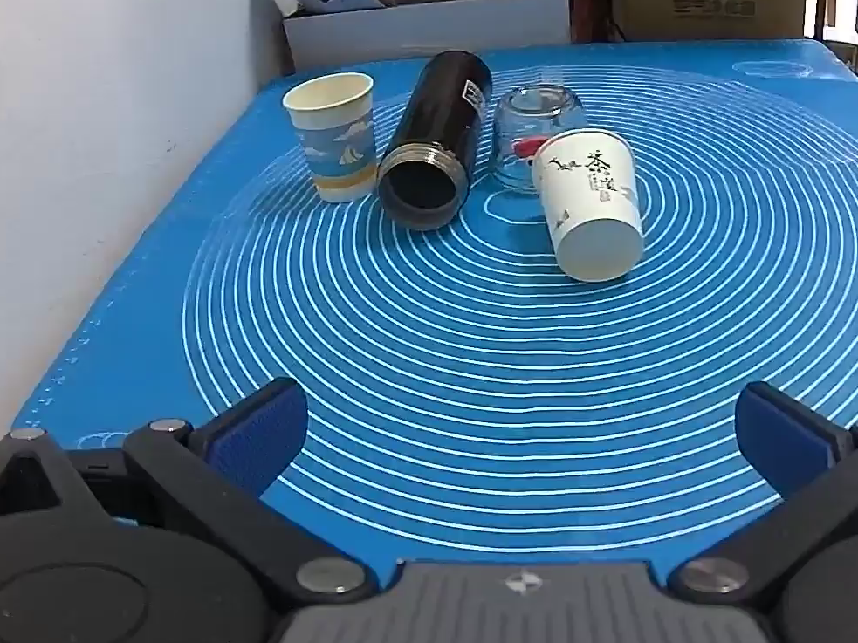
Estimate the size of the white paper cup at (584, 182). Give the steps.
True size ≈ 10.2 cm
Endpoints: (577, 129), (599, 282)
Size in pixels = √((599 - 577)² + (282 - 129)²) = 155 px
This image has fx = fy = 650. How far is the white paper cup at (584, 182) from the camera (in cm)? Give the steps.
Distance from the camera = focal length · true size / size in pixels = 650 · 10.2 / 155 = 42.8 cm
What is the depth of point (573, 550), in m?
0.251
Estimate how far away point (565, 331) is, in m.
0.365
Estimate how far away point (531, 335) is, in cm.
36.6
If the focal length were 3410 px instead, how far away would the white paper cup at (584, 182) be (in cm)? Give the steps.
Distance from the camera = focal length · true size / size in pixels = 3410 · 10.2 / 155 = 224.4 cm
